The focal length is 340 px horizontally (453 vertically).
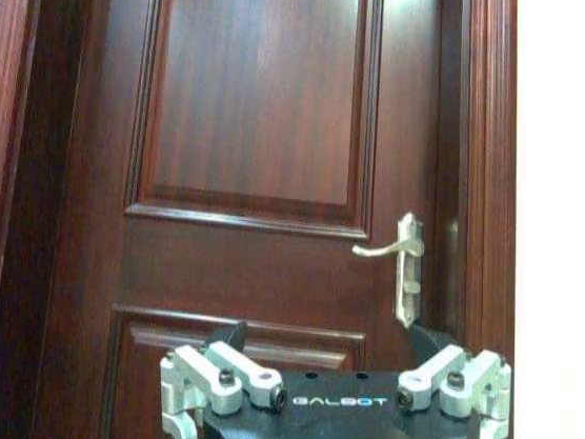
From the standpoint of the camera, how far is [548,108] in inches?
20.14

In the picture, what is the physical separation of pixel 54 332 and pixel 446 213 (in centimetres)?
69.4

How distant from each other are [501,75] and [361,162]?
0.243m

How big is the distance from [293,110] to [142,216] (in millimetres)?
310

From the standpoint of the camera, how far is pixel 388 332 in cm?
59.3

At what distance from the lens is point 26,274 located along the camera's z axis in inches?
22.70

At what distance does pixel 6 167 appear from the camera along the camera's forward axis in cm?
53.7

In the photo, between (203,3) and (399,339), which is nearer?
(399,339)

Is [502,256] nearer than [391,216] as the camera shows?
Yes

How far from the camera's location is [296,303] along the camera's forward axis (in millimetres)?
608

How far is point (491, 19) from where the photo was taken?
0.518 m

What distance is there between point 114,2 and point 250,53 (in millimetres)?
276

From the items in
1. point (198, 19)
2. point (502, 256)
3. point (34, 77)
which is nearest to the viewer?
point (502, 256)

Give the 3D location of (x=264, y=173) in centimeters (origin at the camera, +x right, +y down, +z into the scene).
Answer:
(-5.0, -6.3, 63.5)

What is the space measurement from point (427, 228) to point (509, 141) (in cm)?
16.9

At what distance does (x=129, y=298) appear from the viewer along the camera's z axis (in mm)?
626

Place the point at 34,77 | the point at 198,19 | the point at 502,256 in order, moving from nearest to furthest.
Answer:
1. the point at 502,256
2. the point at 34,77
3. the point at 198,19

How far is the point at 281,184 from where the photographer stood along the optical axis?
0.630 m

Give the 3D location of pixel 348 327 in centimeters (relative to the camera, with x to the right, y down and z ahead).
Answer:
(9.9, 14.2, 59.9)

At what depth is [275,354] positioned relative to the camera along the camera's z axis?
60.4 centimetres

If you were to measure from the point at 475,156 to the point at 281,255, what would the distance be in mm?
338

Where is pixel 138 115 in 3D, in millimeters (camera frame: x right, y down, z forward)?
(-286, -145, 658)

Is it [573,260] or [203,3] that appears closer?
[573,260]
